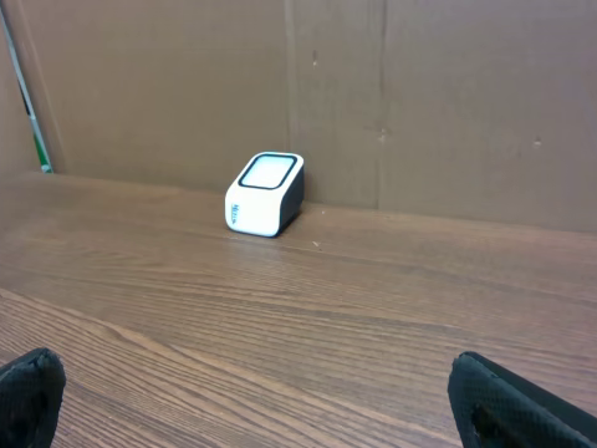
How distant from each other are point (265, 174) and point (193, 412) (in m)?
0.364

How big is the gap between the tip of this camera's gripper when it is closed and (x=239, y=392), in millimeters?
254

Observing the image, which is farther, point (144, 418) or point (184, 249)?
point (184, 249)

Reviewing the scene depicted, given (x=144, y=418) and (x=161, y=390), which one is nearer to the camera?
(x=144, y=418)

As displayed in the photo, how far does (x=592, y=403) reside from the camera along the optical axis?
315 millimetres

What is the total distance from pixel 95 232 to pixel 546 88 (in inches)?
25.77

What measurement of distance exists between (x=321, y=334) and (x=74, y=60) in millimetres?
780

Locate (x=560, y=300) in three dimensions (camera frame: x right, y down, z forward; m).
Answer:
(0.259, 0.076, 0.426)

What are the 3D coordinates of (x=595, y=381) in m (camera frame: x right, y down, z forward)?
(0.227, 0.121, 0.333)

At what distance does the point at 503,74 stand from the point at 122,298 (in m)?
0.535

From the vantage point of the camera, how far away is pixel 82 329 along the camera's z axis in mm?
398

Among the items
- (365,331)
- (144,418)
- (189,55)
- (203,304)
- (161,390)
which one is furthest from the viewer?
(189,55)

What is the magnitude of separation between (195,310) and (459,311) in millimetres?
268

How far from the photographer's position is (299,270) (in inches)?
19.36

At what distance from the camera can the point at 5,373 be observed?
0.234 feet

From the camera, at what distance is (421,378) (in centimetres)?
33.6

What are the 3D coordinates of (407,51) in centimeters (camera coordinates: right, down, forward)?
(14.3, -22.9, 55.0)

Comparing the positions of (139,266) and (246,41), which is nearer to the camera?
(139,266)

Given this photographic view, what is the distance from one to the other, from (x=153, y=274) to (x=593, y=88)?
1.853 feet

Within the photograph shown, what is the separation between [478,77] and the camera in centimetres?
53.3

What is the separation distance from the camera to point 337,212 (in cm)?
64.8

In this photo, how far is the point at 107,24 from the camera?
72.3 cm

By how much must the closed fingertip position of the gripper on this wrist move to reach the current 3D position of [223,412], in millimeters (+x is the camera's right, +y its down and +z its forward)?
(-49, 111, 212)

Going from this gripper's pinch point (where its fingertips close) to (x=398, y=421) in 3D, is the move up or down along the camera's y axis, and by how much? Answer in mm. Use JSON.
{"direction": "down", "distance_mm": 109}

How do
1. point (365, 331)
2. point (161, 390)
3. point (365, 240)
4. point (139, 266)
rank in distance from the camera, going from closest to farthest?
point (161, 390)
point (365, 331)
point (139, 266)
point (365, 240)

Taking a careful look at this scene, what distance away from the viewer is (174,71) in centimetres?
70.5

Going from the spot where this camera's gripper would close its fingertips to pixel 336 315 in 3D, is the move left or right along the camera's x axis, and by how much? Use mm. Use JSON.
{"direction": "right", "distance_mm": 47}
